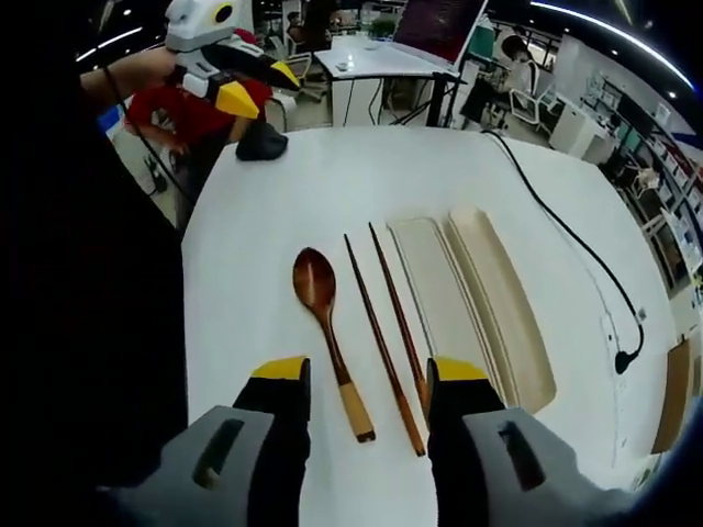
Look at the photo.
The surface at (216,307) is at a depth of 0.202 metres.
The distance from the camera to the surface at (402,288) is 0.224 metres.
Measured from the camera, the surface at (215,268) is 0.226 metres away.
